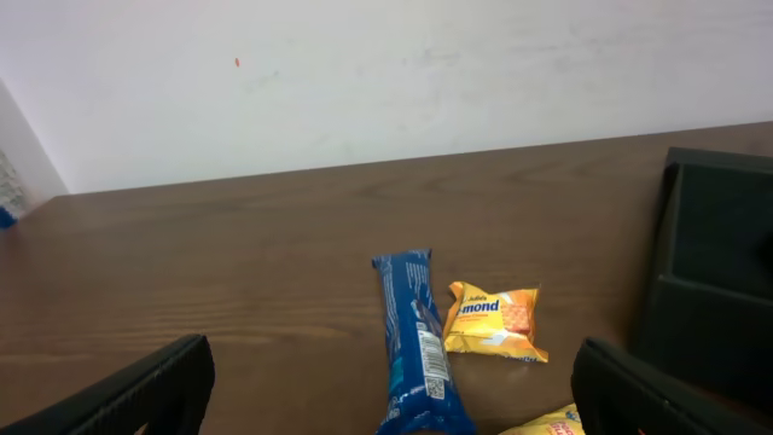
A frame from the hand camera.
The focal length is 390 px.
you're the gripper. is the blue bar less than 0.09 m from your fingertips?
no

Give me the side offset to the small yellow almond packet, measured from the fingertips. I need it in m. Leave out the unit. Positive means left.
-0.074

I need the approach-axis distance from the fingertips to the small yellow almond packet. I need it in m. Leave out the unit.
0.146

